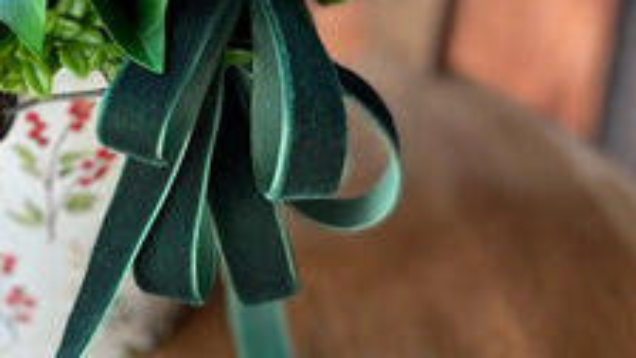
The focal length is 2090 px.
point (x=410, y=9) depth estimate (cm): 78
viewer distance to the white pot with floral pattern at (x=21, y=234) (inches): 23
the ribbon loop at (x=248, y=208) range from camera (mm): 534
